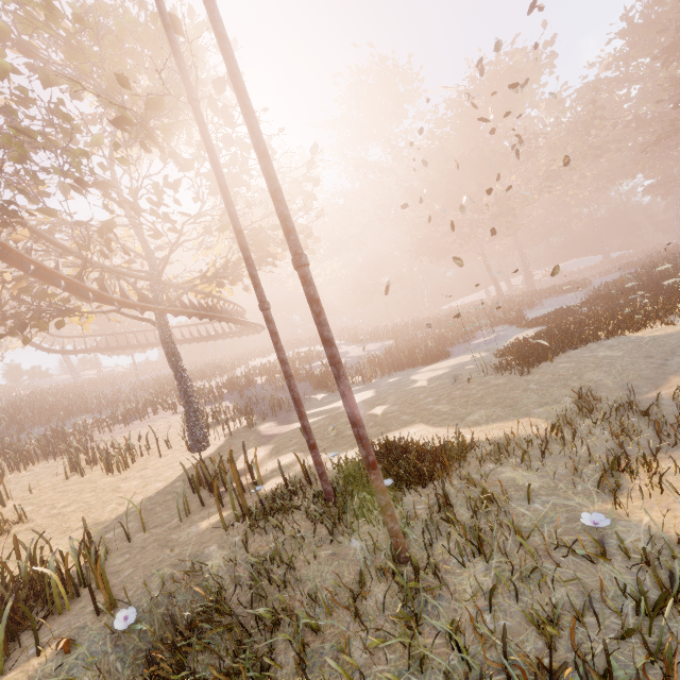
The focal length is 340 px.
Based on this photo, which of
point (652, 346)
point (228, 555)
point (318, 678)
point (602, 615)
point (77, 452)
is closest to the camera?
point (602, 615)

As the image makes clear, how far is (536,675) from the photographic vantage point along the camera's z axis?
2.23 meters

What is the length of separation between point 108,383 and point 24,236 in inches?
1692

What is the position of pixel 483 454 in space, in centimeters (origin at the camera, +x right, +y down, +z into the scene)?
(262, 208, 618)

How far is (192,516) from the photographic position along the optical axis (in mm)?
8367

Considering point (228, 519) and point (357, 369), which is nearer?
point (228, 519)

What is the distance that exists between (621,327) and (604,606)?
1109 cm

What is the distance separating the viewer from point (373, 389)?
701 inches

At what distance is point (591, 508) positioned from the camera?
13.4 ft

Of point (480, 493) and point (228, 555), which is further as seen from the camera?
point (228, 555)

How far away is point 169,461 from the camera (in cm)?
1423

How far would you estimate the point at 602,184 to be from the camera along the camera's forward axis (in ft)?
198

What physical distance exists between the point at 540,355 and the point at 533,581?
30.9ft

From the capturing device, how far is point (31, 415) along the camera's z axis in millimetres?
28688

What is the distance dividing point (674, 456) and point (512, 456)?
2.10 meters

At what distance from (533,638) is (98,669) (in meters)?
5.26

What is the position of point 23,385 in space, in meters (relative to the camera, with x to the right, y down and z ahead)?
(-53.22, 7.60, 57.25)

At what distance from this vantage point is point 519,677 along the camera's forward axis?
2518 mm

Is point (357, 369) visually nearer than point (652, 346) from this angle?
No

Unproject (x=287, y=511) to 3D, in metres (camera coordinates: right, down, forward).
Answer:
(-0.89, 2.92, 5.78)

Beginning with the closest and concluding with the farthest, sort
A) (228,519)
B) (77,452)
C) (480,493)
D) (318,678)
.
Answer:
(318,678) → (480,493) → (228,519) → (77,452)

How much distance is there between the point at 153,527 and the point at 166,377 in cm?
3122

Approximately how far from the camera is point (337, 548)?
4668mm
